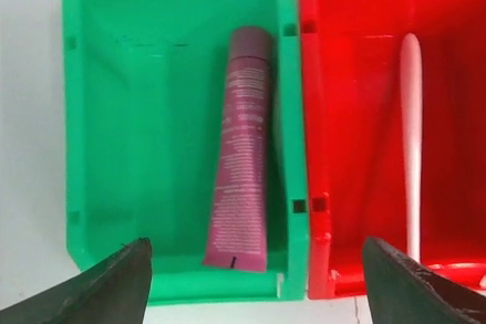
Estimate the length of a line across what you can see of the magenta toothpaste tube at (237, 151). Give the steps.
Physical span ~ 14.7 cm
Endpoints: (235, 267), (241, 27)
Span in pixels = sqrt((241 - 235)**2 + (267 - 27)**2) = 240 px
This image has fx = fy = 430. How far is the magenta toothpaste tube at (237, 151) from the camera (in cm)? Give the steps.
Depth = focal length * physical span / span in pixels = 430 * 14.7 / 240 = 26.3 cm
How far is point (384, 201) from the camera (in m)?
0.286
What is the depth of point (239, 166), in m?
0.256
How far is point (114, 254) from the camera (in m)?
0.128
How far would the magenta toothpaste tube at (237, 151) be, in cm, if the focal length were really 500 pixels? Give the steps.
Depth = focal length * physical span / span in pixels = 500 * 14.7 / 240 = 30.6 cm
